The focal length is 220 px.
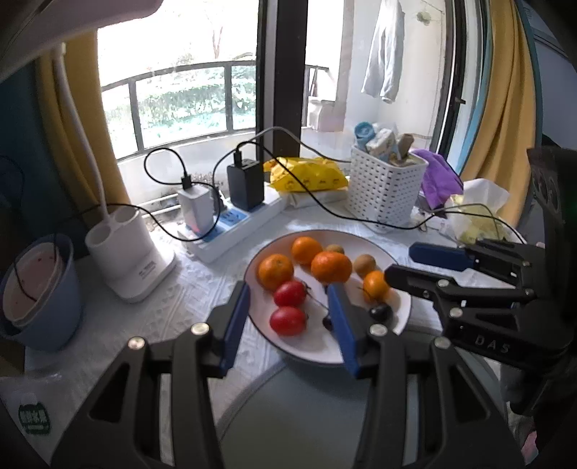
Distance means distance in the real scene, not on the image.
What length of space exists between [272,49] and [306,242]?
1.060 feet

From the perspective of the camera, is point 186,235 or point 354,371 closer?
point 354,371

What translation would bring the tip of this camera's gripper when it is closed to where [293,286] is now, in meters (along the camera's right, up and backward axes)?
(0.006, -0.016, -0.076)

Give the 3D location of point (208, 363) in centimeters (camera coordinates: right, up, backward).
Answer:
(-2.8, -4.6, -6.5)

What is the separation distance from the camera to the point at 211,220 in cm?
27.9

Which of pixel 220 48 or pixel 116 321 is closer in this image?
pixel 116 321

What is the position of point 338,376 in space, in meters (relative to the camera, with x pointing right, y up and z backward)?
(0.046, -0.128, -0.165)

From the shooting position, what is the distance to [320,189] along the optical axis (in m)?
0.379

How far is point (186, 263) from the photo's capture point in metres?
0.270

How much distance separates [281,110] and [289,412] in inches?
16.68

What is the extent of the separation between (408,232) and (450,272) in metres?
0.101

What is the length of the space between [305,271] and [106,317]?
255 millimetres

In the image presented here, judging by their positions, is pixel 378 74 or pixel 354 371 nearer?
pixel 354 371

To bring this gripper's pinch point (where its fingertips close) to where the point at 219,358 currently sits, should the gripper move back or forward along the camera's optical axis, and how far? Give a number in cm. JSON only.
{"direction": "back", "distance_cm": 6.2}

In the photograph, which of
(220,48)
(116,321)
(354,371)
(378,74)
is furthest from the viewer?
(378,74)

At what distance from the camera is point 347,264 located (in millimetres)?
223

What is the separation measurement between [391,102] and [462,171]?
622 mm

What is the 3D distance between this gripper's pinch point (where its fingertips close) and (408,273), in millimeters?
83

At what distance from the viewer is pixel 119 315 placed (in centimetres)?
19.2

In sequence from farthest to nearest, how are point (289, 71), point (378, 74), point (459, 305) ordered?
1. point (378, 74)
2. point (289, 71)
3. point (459, 305)

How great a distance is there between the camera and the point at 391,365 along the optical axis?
0.057m

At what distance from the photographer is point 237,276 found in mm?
260

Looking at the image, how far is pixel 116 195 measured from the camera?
23.0cm

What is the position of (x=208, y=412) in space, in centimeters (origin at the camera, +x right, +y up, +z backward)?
(-2.2, -5.1, -4.5)

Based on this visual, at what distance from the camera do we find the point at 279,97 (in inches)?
13.14

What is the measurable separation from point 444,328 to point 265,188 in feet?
1.094

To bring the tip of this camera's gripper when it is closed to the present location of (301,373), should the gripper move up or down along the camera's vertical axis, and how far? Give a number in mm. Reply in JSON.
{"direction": "down", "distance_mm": 90}
